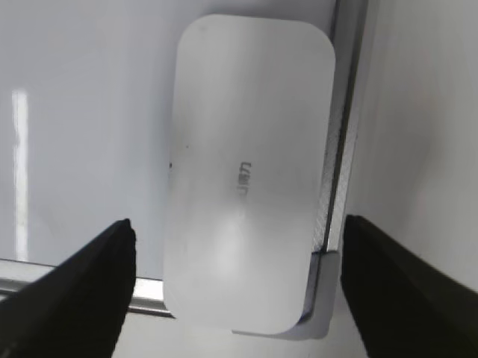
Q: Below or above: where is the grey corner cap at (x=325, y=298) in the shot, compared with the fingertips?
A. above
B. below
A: B
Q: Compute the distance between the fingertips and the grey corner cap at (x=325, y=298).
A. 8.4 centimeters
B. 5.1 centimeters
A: A
